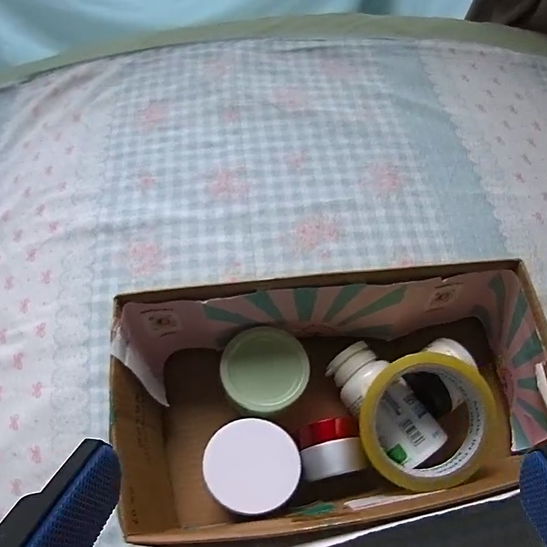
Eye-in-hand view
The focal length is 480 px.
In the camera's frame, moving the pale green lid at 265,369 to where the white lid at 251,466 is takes 1 centimeter to the left, 6 centimeters down and 5 centimeters back.
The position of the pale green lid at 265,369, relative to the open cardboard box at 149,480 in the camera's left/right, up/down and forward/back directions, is 8 centimeters to the right, 8 centimeters up and 5 centimeters forward.
